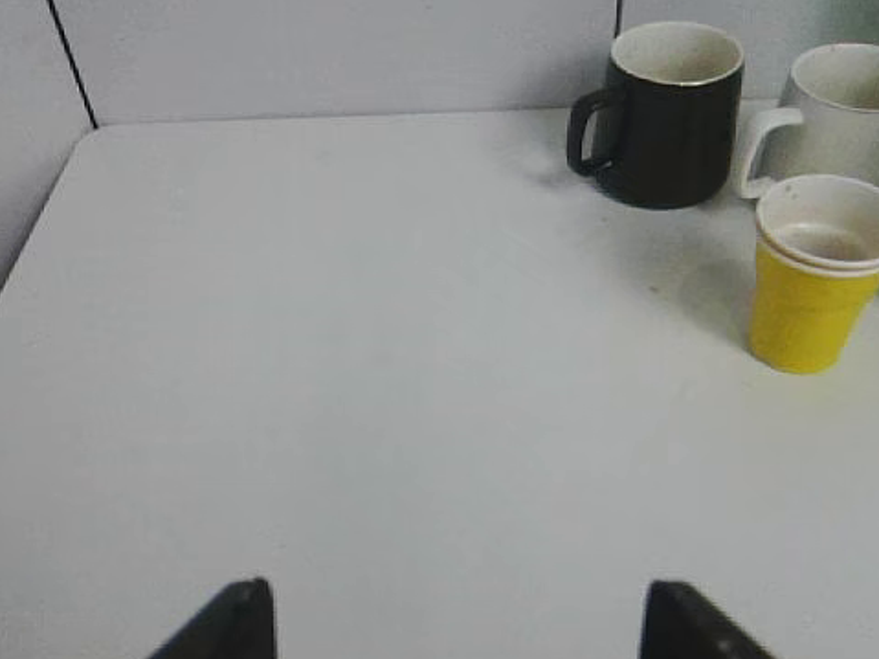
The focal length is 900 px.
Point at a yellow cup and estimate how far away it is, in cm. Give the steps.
Location: (834, 232)
Endpoints: (825, 369), (837, 177)
Apparent size = √((837 - 825)² + (369 - 177)²) = 192 px
Physical size ≈ 9.9 cm
Distance from the camera = focal length · physical size / apparent size = 900 · 9.9 / 192 = 46.4 cm
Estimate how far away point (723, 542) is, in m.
0.41
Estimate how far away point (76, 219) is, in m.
0.60
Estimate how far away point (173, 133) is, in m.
0.68
